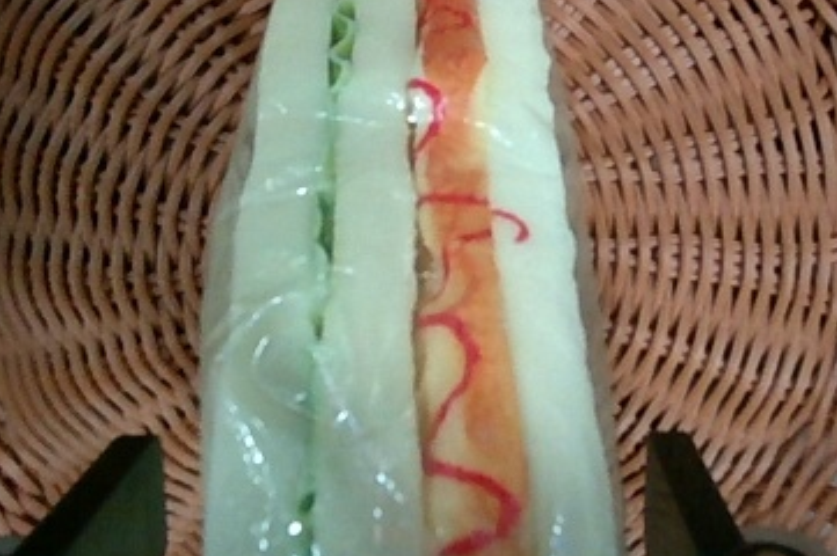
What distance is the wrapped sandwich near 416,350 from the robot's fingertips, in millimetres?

50 mm.

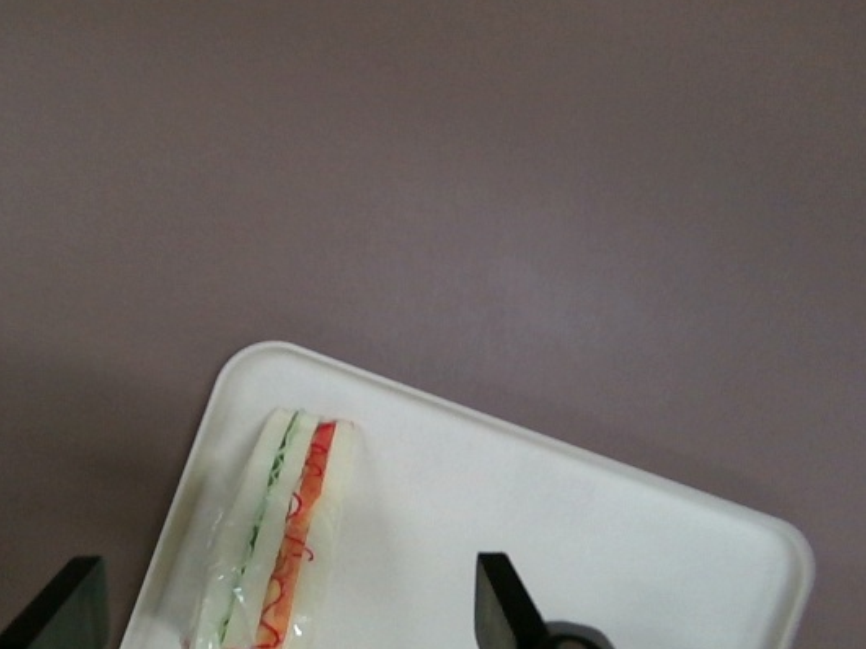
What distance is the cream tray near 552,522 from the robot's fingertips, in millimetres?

244 mm.

